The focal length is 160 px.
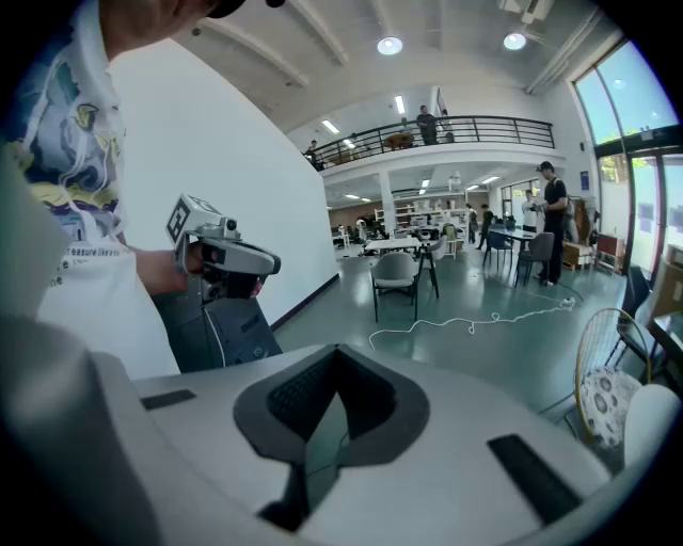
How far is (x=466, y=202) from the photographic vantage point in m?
3.366

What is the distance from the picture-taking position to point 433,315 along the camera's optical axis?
1681 mm

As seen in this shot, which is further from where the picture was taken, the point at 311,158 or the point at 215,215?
the point at 311,158

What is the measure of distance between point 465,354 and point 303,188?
3033 mm

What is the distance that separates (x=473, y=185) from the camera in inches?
184.67

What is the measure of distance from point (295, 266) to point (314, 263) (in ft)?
1.571

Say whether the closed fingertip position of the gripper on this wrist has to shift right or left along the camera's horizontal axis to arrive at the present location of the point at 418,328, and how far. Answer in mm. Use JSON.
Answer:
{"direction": "right", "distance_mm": 821}

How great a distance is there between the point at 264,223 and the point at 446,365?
2298 mm

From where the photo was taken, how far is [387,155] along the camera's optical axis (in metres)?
3.736

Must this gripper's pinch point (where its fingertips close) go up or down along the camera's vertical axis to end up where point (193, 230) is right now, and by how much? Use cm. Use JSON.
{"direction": "up", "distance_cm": 10.6}

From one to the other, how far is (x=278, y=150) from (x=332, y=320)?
97.76 inches

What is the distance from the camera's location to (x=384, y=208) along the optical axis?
4.304 meters

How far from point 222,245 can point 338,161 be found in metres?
5.384

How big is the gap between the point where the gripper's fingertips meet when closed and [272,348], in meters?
1.009

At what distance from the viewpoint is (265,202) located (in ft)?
5.850

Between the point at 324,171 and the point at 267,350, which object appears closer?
the point at 267,350

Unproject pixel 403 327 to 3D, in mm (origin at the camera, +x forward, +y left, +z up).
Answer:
(1593, -676, -613)

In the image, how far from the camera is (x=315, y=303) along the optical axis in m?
2.470

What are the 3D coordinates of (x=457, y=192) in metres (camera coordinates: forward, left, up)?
(3.476, -3.086, 2.044)

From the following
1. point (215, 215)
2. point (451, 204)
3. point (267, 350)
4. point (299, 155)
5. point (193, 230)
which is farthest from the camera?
point (451, 204)

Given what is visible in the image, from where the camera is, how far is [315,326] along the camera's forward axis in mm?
1889

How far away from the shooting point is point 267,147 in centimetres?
175.3

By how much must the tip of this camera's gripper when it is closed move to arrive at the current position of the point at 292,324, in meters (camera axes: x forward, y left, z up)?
(1.884, 0.600, -0.655)

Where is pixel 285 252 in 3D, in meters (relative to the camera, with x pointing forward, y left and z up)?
(2.091, 0.726, 0.238)

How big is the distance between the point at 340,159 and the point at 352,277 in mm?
3568

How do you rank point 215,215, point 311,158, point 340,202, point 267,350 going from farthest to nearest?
1. point 340,202
2. point 311,158
3. point 267,350
4. point 215,215
